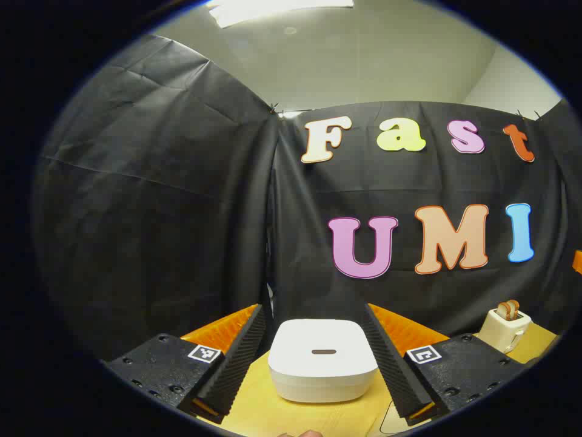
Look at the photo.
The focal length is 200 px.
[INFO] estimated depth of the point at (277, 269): 879 millimetres.
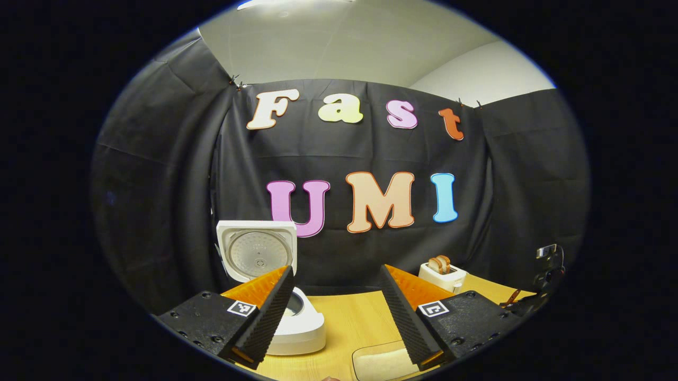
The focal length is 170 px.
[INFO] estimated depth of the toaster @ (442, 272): 590 millimetres.
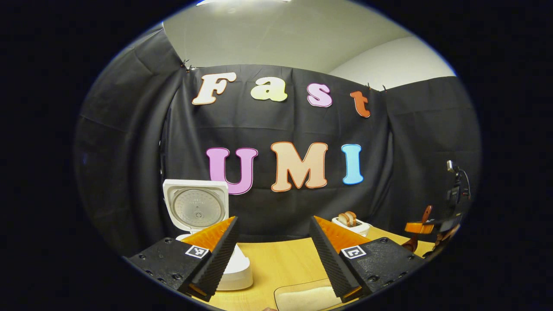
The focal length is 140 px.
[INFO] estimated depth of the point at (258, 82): 837 millimetres.
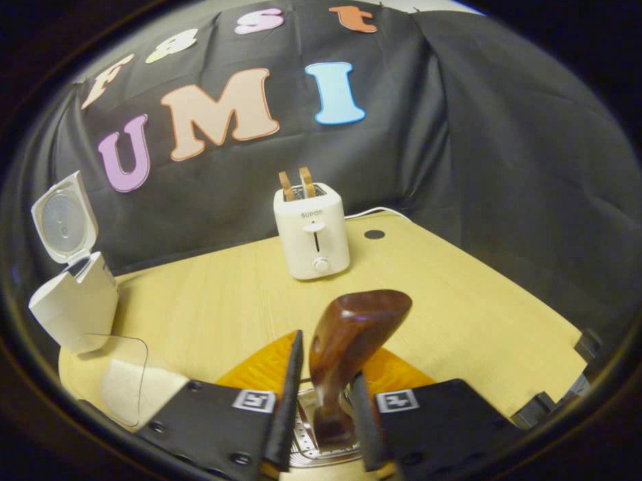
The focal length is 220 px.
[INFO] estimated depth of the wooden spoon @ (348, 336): 72 millimetres.
